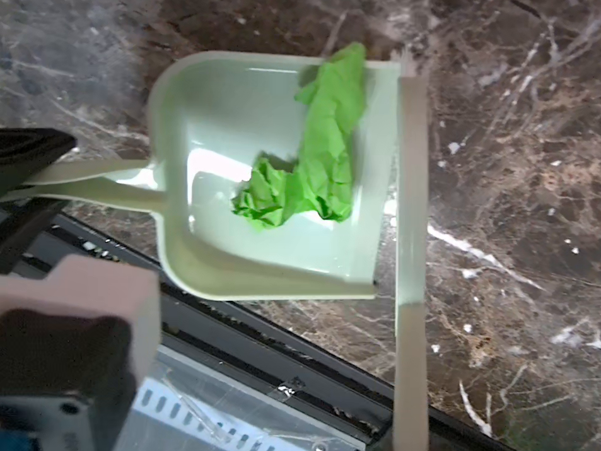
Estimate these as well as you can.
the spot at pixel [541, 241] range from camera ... 22 cm
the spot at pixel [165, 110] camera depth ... 21 cm
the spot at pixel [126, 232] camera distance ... 29 cm
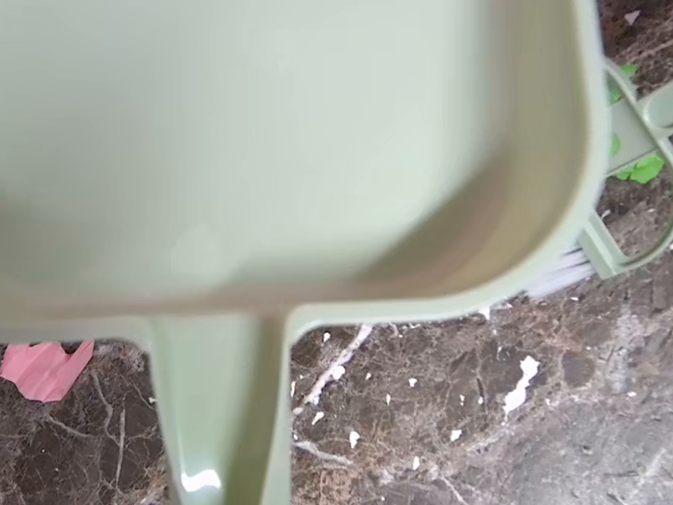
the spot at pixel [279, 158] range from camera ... 10 cm
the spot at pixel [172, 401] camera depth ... 7 cm
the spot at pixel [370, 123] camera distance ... 10 cm
